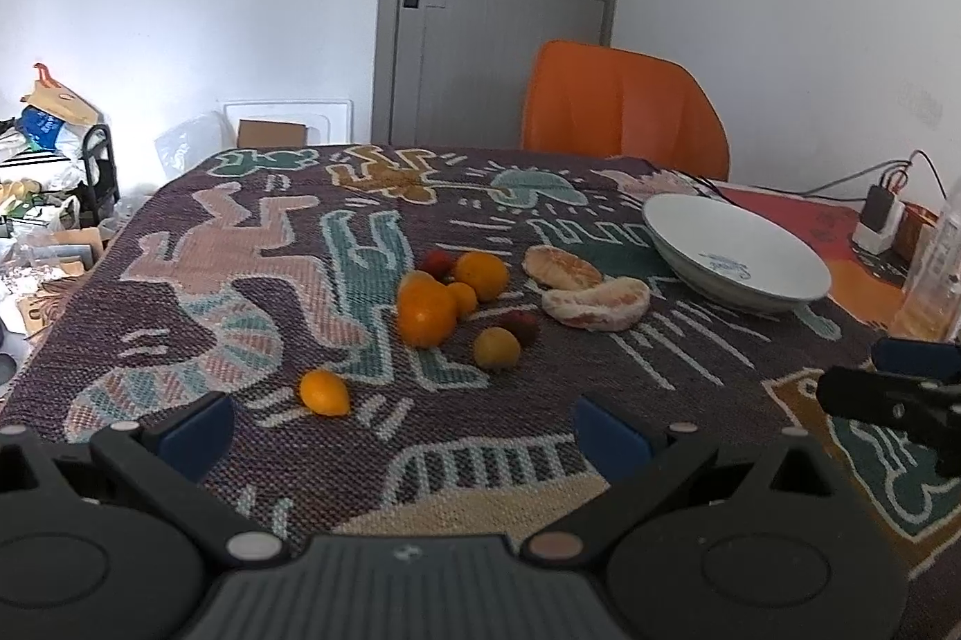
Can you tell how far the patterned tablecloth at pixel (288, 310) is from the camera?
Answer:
13.1 inches
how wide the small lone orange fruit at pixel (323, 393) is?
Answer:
1.0 inches
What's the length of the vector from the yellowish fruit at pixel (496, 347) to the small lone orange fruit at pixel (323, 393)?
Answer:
4.0 inches
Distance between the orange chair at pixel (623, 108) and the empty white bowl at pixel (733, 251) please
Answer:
22.6 inches
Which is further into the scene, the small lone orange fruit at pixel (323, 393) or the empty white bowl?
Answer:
the empty white bowl
